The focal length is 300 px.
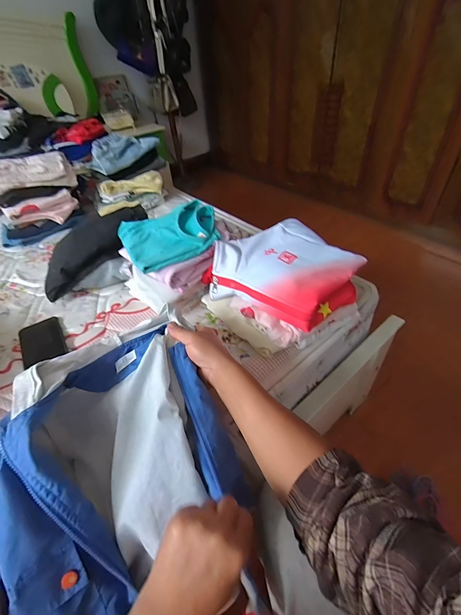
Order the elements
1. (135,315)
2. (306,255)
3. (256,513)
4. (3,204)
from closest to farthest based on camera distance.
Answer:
(256,513), (306,255), (135,315), (3,204)

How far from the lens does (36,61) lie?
1.594 metres

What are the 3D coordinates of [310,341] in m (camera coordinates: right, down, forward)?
(0.150, 0.064, 0.565)

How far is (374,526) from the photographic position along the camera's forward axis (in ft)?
0.872

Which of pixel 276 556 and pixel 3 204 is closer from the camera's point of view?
pixel 276 556

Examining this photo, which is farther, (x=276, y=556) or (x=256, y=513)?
(x=256, y=513)

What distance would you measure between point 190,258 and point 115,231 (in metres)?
0.213

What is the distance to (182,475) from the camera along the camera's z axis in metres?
0.369

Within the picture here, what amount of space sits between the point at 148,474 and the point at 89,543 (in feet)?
0.291

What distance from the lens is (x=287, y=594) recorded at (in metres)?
0.361

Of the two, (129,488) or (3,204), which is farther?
(3,204)

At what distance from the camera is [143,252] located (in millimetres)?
603

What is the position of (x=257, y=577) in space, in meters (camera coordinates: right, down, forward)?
(0.038, 0.380, 0.421)

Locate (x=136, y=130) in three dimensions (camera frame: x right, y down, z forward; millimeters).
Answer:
(-613, -1148, 1944)

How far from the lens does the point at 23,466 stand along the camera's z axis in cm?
32.0

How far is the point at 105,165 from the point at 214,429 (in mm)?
875

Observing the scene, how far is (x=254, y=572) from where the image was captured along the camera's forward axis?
0.422 metres

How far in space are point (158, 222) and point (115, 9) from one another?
1914 millimetres

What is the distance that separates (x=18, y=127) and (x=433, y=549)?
4.757 feet

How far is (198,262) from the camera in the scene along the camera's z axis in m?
0.600

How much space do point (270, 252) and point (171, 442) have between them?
1.180 ft

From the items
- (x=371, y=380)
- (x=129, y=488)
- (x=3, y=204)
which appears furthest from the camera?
(x=371, y=380)

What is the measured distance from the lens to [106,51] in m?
1.788
